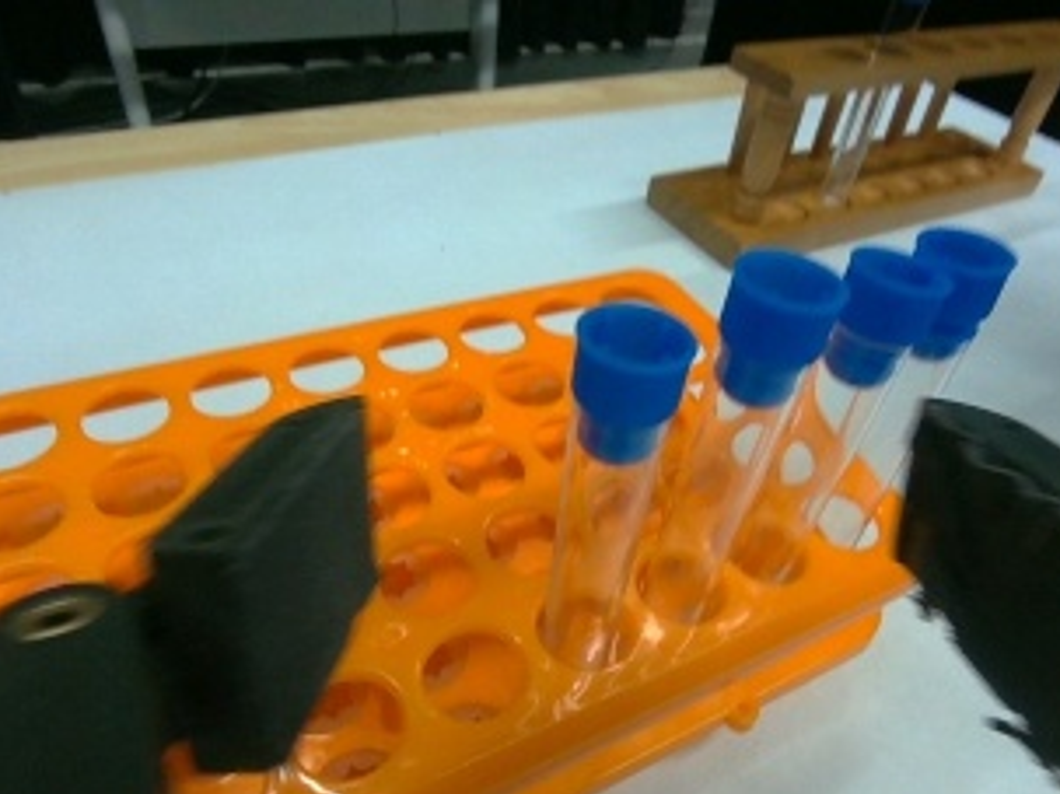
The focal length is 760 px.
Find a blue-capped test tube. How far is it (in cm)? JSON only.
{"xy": [634, 344], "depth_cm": 10.4}
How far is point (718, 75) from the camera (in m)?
0.602
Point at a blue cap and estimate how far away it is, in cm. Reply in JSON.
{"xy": [785, 295], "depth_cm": 10.7}
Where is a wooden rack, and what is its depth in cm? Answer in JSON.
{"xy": [739, 204], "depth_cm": 34.0}
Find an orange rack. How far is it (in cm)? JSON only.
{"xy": [1, 498], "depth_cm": 15.1}
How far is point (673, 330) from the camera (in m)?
0.104
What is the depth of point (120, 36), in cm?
138.9
